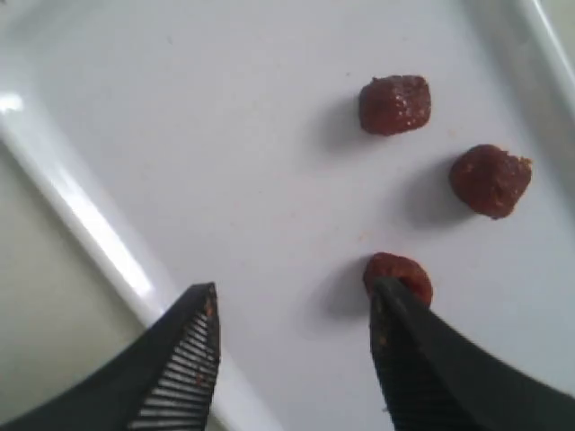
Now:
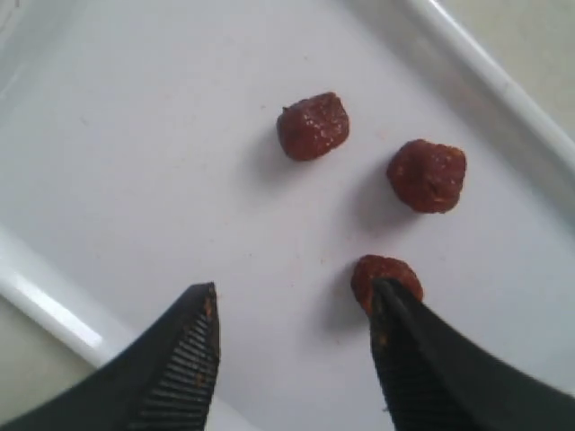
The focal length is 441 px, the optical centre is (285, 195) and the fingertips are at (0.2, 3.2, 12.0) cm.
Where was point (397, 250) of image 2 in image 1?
[434, 245]
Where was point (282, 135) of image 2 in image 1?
[363, 104]
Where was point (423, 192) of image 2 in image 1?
[487, 193]
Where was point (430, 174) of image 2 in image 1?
[500, 178]
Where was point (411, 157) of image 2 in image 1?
[483, 158]
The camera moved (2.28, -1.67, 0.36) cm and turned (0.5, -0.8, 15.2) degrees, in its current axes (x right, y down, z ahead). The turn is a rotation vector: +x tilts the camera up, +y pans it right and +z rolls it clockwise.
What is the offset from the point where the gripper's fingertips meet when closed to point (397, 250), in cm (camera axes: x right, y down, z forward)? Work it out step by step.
Match in image 1: (434, 245)
Lens distortion: small
With the camera's turn undone = (434, 245) rotated by (-0.5, 0.8, -15.2) degrees = (449, 207)
Disparity in x = 449 - 397 = 52 px
Pixels from centre = 449 - 285 = 164 px
Depth = (focal length × move right - pixels from centre × move ahead) / disparity = (441 × 2.28 - 164 × 0.36) / 52 = (1005.48 - 59.04) / 52 = 946.44 / 52 = 18.2 cm
Right of the camera = (x - centre x) × depth / focal length = (397 - 285) × 18.2 / 441 = 4.6 cm
Down from the camera = (y - centre y) × depth / focal length = (250 - 195) × 18.2 / 441 = 2.3 cm
Offset = (right, down, depth) - fingertips = (4.6, 2.3, 18.2) - (0.2, 3.2, 12.0) = (4.4, -0.9, 6.2) cm
Between the fingers? no
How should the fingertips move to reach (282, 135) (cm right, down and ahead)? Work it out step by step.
Match in image 1: (363, 104)
Lens distortion: small
With the camera's turn undone = (363, 104) rotated by (-0.5, 0.8, -15.2) degrees = (343, 90)
Disparity in x = 343 - 282 = 61 px
Pixels from centre = 343 - 285 = 58 px
Depth = (focal length × move right - pixels from centre × move ahead) / disparity = (441 × 2.28 - 58 × 0.36) / 61 = (1005.48 - 20.88) / 61 = 984.6 / 61 = 16.1 cm
Right of the camera = (x - centre x) × depth / focal length = (282 - 285) × 16.1 / 441 = -0.1 cm
Down from the camera = (y - centre y) × depth / focal length = (135 - 195) × 16.1 / 441 = -2.2 cm
Offset = (right, down, depth) - fingertips = (-0.1, -2.2, 16.1) - (0.2, 3.2, 12.0) = (-0.3, -5.4, 4.1) cm
Between the fingers? no
